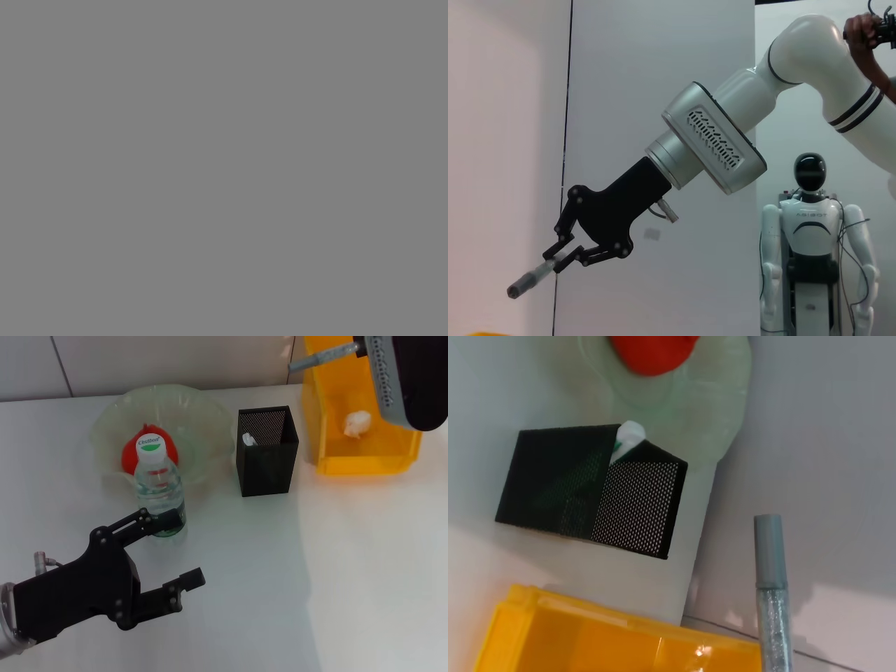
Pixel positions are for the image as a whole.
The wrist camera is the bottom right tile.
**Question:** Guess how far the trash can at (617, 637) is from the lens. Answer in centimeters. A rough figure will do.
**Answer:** 41cm.

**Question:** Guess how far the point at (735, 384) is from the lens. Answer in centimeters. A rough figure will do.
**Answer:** 45cm.

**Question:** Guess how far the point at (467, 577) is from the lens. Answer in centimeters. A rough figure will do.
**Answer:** 30cm.

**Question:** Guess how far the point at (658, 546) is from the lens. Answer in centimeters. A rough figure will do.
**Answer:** 30cm.

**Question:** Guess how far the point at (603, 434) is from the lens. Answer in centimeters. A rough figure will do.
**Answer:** 26cm.

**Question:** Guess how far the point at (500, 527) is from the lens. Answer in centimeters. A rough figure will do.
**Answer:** 31cm.

